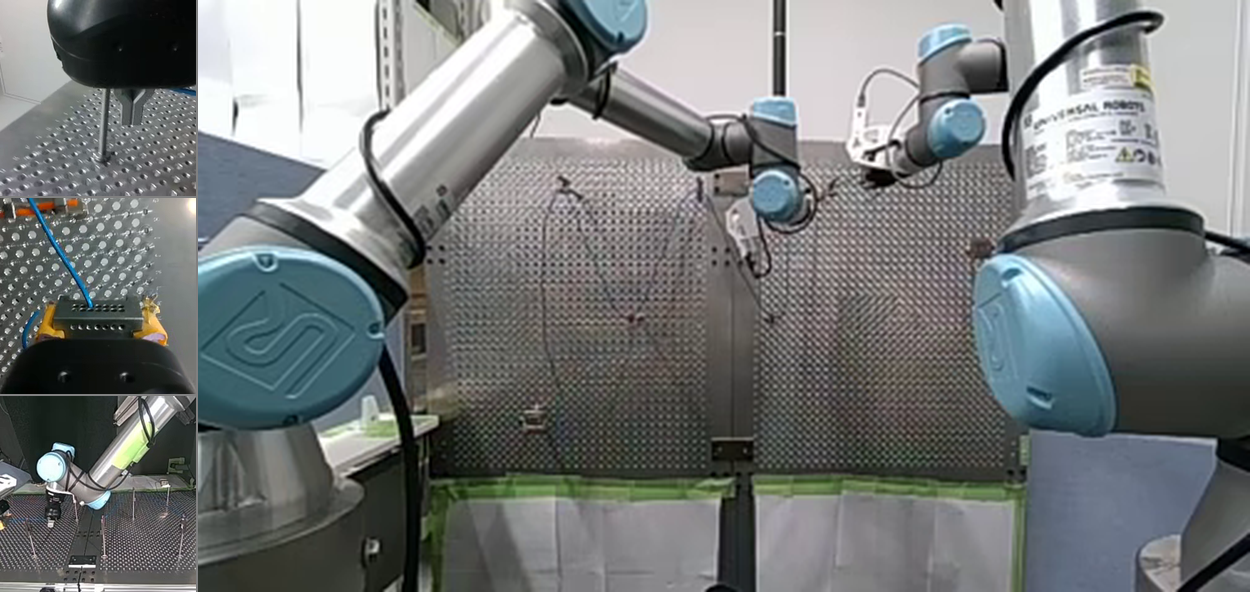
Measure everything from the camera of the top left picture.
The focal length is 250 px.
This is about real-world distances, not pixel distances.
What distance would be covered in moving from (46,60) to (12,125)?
4.162 ft

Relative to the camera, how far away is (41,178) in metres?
0.25

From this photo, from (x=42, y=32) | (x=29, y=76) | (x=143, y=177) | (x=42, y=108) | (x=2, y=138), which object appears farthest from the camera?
(x=29, y=76)

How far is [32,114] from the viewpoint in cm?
34.8

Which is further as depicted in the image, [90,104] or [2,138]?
[90,104]

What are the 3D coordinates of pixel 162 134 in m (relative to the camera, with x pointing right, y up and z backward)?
(0.084, -0.047, -0.317)

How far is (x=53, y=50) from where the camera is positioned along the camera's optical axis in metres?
1.49

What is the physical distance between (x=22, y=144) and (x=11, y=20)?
140.3cm

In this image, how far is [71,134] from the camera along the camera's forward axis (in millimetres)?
311

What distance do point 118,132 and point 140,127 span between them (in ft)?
0.11

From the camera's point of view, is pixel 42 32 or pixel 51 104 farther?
pixel 42 32

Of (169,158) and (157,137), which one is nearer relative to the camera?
(169,158)

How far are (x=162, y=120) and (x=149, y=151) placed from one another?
0.07m

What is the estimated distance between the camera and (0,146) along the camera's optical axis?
0.29 m

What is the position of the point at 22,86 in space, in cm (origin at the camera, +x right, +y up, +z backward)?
(-51.7, 7.5, -174.3)

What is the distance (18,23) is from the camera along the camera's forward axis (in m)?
1.51

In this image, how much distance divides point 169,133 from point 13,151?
0.19 metres

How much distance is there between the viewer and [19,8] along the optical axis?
1461 millimetres

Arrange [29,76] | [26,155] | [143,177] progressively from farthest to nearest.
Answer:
[29,76] > [26,155] > [143,177]

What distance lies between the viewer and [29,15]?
1.45 m

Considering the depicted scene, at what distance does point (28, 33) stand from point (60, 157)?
4.490 feet

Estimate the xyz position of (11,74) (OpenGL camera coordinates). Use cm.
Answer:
(-58.9, 16.3, -173.3)

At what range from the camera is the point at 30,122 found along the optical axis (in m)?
0.33
